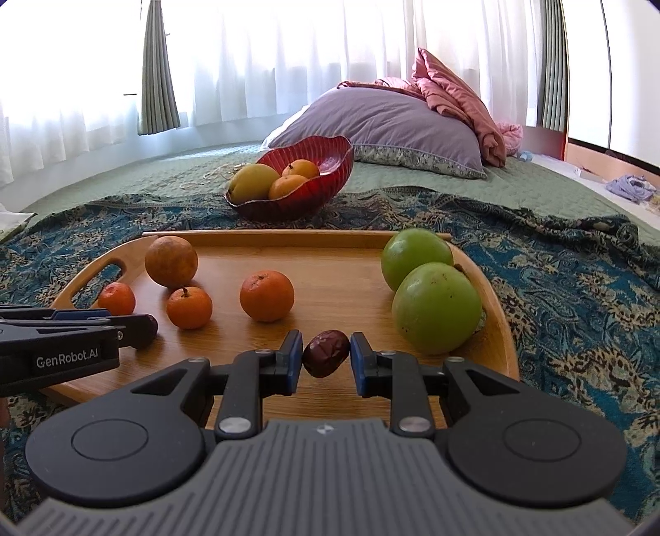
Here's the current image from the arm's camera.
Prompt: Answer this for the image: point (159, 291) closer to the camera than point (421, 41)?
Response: yes

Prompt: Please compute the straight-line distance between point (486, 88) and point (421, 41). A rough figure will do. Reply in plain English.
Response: roughly 41 cm

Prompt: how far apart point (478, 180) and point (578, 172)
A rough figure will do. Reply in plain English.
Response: Roughly 67 cm in a straight line.

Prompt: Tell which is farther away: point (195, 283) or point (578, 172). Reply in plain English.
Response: That would be point (578, 172).

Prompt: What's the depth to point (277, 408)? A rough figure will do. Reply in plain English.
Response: Around 16 cm.

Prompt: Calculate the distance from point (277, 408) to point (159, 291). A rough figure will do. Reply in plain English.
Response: Estimated: 18 cm.

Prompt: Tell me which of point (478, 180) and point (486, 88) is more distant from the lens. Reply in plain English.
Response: It would be point (486, 88).

